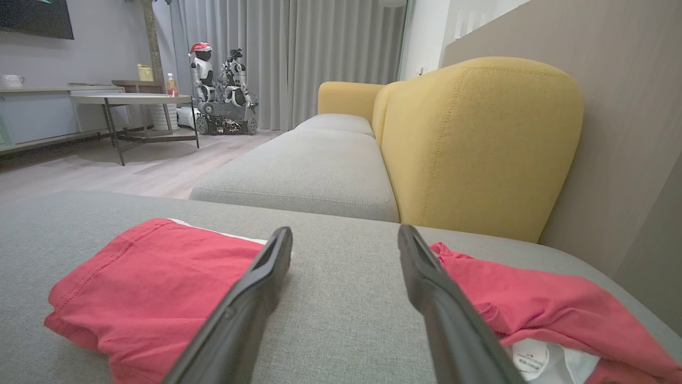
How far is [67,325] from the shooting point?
18.5cm

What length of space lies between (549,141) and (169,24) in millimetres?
4345

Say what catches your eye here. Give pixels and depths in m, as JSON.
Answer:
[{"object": "table", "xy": [133, 101], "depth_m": 1.773}]

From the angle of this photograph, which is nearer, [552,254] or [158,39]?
[552,254]

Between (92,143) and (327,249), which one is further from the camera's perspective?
(92,143)

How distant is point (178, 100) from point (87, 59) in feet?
3.808

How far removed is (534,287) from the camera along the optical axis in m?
0.242

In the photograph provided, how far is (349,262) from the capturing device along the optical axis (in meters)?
0.334

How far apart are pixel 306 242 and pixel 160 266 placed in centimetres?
17.9

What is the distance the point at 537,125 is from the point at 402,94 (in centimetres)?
63.0

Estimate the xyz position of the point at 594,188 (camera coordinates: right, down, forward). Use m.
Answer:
(0.496, -0.049, 0.497)

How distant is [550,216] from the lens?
60.2 cm

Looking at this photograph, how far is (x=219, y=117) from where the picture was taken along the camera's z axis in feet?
10.212

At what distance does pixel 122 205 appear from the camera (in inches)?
17.97

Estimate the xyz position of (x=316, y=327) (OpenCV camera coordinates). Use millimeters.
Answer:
(-23, 105, 242)

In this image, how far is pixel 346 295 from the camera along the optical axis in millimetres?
279

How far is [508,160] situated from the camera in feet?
1.710

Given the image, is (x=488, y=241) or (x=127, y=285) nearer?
(x=127, y=285)
